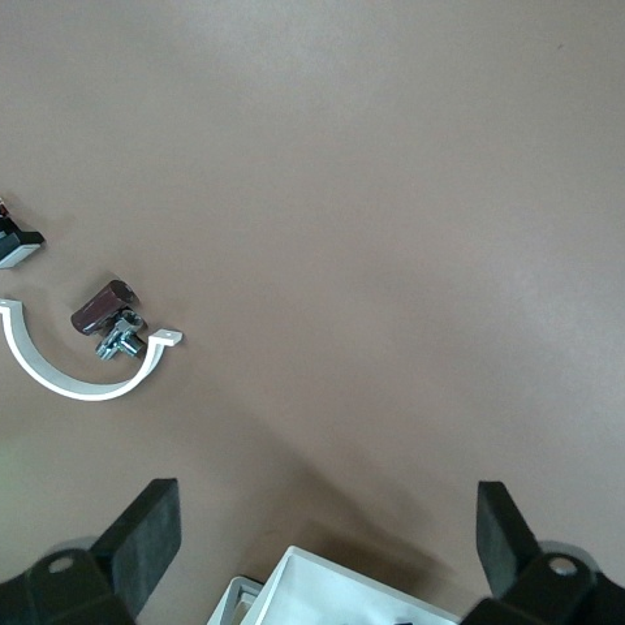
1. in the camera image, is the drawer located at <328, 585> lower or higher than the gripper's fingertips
lower
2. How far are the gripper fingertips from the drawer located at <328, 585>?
40.2 centimetres
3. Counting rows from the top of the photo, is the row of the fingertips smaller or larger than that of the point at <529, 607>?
smaller
